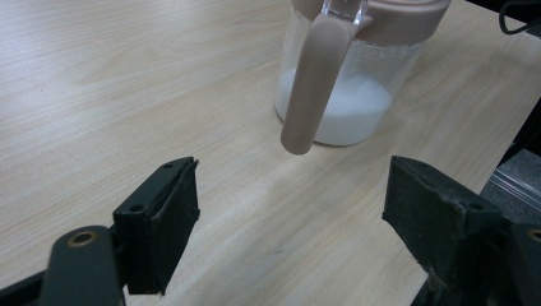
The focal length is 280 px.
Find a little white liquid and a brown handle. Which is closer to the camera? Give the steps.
Little white liquid: pixel (359, 101), depth ≈ 16.3 cm
Brown handle: pixel (331, 32), depth ≈ 11.1 cm
Comparison: 11.1 < 16.3
Answer: brown handle
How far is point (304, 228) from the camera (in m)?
0.150
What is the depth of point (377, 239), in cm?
15.1
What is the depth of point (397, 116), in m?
0.221
